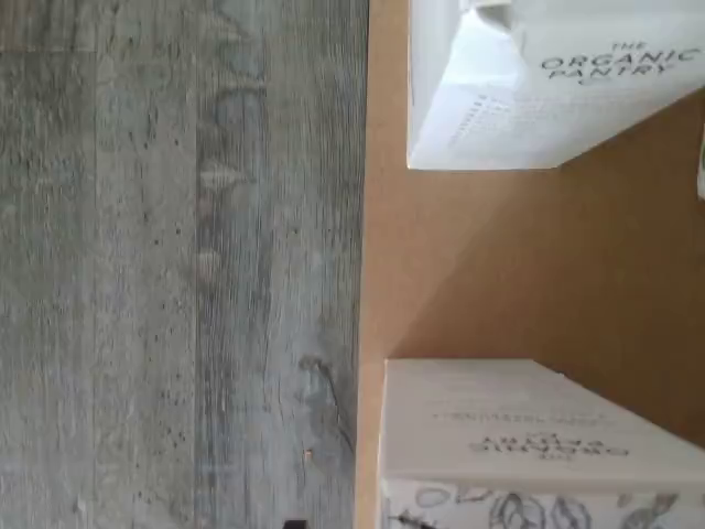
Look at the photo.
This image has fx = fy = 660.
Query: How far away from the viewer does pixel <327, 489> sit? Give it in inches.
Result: 14.5
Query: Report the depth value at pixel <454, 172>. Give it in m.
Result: 0.293
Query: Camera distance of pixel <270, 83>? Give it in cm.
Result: 36.5
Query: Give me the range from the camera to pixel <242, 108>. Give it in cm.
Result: 36.5
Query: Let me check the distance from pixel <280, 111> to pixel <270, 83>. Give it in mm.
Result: 16
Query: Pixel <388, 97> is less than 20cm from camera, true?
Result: nope
